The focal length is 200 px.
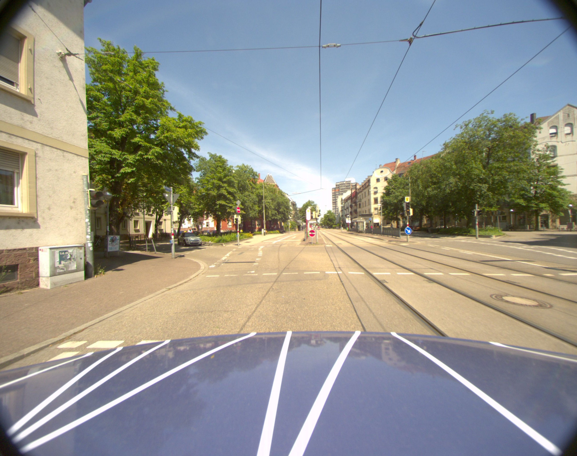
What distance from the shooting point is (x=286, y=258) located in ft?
36.9

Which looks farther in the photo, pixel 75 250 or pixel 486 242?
pixel 486 242

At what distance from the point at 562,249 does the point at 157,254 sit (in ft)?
85.2

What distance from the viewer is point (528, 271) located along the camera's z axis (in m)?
6.78

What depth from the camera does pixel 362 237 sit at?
91.2 ft

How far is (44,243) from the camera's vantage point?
5.53 m

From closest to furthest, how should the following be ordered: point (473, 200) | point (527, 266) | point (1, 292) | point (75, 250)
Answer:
point (1, 292) → point (75, 250) → point (527, 266) → point (473, 200)

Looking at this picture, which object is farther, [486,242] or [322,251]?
[486,242]

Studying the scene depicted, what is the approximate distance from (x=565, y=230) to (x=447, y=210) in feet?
54.6

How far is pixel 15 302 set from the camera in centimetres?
473

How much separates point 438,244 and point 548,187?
31252 mm

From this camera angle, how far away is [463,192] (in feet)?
70.8

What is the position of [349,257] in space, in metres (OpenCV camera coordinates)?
(3.19, 1.45, 10.81)

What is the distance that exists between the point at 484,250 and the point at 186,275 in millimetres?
16243

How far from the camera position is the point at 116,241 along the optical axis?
454 inches

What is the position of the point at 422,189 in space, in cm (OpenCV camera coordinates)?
(2227, -687, 3398)

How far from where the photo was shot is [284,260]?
1053cm

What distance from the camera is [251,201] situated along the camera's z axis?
1451 inches

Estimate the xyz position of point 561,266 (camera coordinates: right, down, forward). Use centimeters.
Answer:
(1008, 135, 752)

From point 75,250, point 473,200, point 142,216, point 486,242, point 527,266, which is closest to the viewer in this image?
point 75,250

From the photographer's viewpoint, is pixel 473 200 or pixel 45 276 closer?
pixel 45 276

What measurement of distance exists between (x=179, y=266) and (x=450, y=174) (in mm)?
26813

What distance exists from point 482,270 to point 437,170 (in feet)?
77.3
